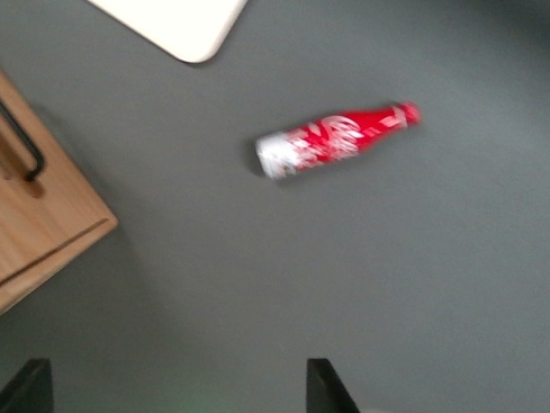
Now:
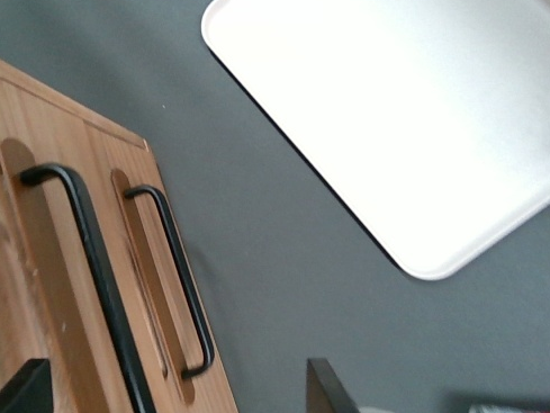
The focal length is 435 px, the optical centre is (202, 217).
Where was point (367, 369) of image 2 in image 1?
[187, 147]
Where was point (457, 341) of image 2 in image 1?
[239, 102]
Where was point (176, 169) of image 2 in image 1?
out of view
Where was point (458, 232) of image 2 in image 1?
[213, 17]
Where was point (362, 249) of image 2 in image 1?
[153, 57]
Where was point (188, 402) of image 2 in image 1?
[38, 195]
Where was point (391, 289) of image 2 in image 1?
[183, 80]
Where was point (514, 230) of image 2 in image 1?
[250, 1]
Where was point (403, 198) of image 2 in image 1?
[167, 5]
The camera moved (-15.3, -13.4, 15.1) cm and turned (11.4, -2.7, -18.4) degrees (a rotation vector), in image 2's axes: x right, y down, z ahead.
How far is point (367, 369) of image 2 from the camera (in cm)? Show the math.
In image 1: (187, 147)
Lens distortion: small
With the camera's turn undone = (187, 147) rotated by (-11.4, 2.7, 18.4) degrees = (216, 235)
Disparity in x = 216 - 367 = -151 px
Pixels from centre = 216 - 202 = 14 px
Depth = (focal length × move right - pixels from centre × move ahead) / disparity = (435 × (-15.3) - 14 × 15.1) / (-151) = (-6655.5 - 211.4) / (-151) = -6866.9 / (-151) = 45.5 cm
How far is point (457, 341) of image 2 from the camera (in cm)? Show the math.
In image 1: (239, 102)
Lens distortion: small
With the camera's turn undone = (239, 102) rotated by (-11.4, 2.7, 18.4) degrees = (278, 209)
Disparity in x = 278 - 457 = -179 px
Pixels from centre = 278 - 202 = 76 px
Depth = (focal length × move right - pixels from centre × move ahead) / disparity = (435 × (-15.3) - 76 × 15.1) / (-179) = (-6655.5 - 1147.6) / (-179) = -7803.1 / (-179) = 43.6 cm
